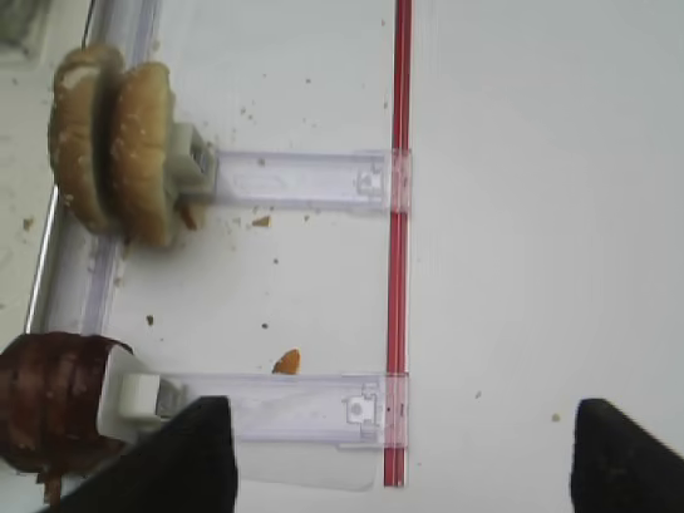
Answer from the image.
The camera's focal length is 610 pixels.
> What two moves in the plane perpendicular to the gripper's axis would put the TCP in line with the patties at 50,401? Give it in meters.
It's 0.146 meters left and 0.068 meters down.
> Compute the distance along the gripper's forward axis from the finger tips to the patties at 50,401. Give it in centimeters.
12.1 centimeters forward.
